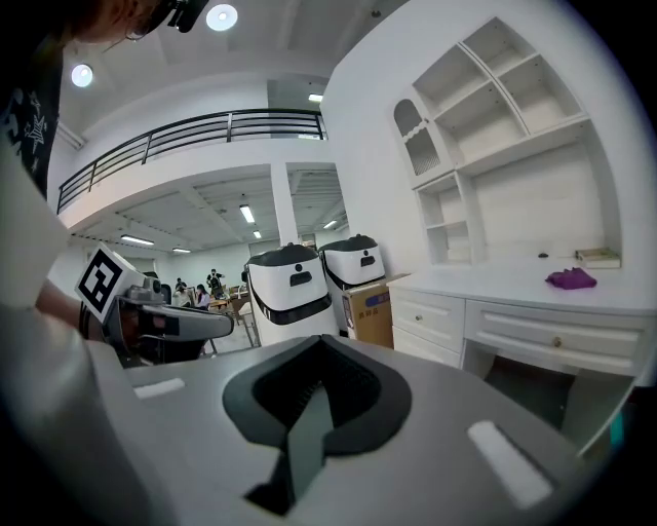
Estimate, in the real 3D scene, the distance from point (261, 202) to point (275, 303). Report lengths in centimetres.
About 335.9cm.
Estimate, in the real 3D scene, the distance from point (279, 145) to point (375, 323). Report lengths in centimetres.
About 248.4cm.
Estimate, in the real 3D scene, the distance from point (382, 155) to point (428, 347). Report lengths in centimetres.
About 156.8cm.
point (275, 303) further than 60cm from cam
(Y/N)
Y.
Depth to point (428, 347), please. Report lengths in centimetres.
About 53.4cm.
Point (382, 155): less than 270cm from camera? (Y/N)
Y.
What margin of depth does point (375, 323) have over point (439, 150), in centimetres?
About 40.6cm.
For this image, determine the depth of point (261, 202). Report lengths in centimetres.
About 354.5cm.
